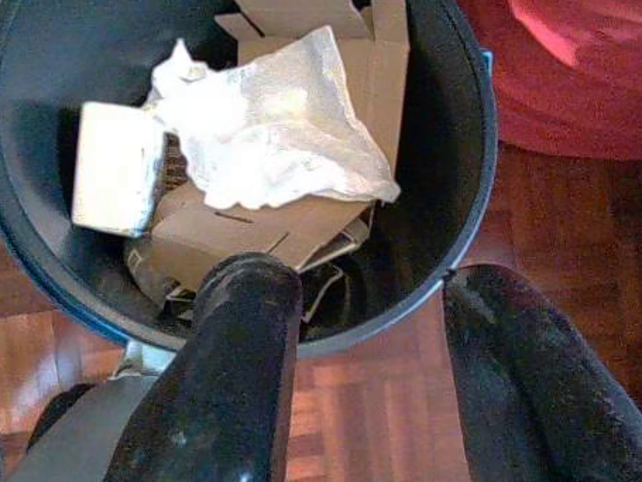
Query: What's the distance to the spot at <72, 68> from the camera position (centimeters)?
Result: 42 centimeters.
Query: How far back from the lens is the crumpled white paper seen at <274, 129> (centimeters)? Not visible? Then just say null.
Result: 47 centimeters.
Query: Find the small white box. Give the pixel, then the depth in centimeters. Not visible? Then just say null.
Result: <119, 168>, 41 centimeters
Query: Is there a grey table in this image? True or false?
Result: False.
